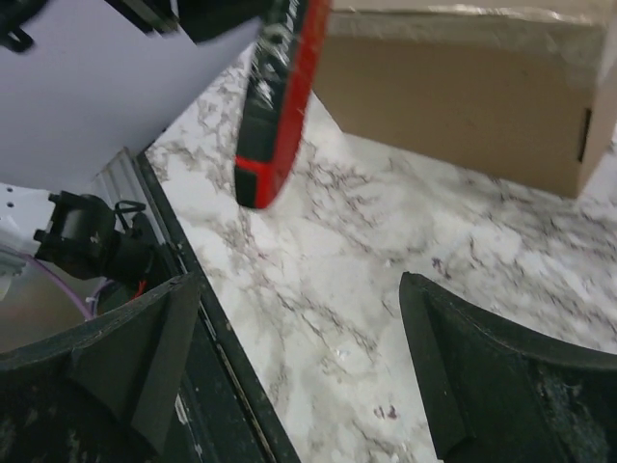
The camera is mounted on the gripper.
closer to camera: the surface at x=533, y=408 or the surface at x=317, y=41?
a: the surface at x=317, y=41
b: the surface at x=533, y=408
b: the surface at x=533, y=408
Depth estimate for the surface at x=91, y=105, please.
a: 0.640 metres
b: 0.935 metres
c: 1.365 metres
a: 0.640 metres
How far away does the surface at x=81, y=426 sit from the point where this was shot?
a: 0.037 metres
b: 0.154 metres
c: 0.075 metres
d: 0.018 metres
c: 0.075 metres
